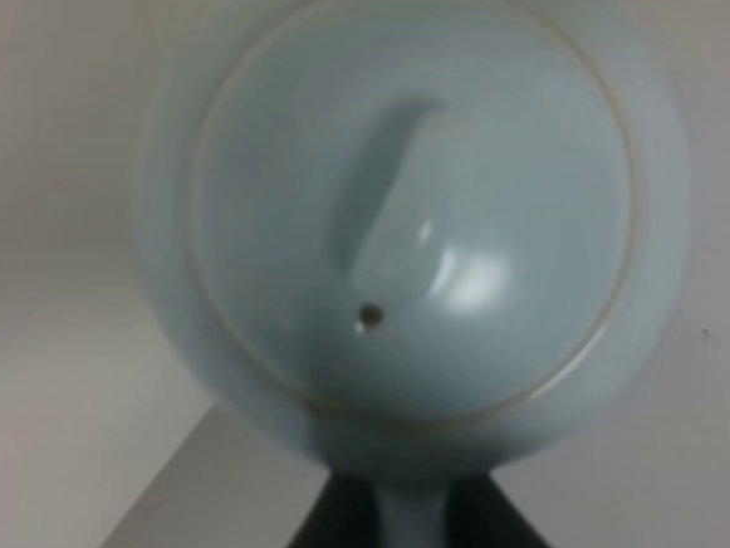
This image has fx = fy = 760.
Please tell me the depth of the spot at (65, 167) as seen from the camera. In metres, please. 0.200 m.
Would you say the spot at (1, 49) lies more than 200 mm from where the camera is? Nope.
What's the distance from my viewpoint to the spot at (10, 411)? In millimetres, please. 256 mm.
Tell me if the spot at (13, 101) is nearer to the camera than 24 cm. Yep.
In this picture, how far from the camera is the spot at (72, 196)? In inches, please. 8.2 in.
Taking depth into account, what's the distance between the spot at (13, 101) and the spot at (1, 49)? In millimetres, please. 14 mm.
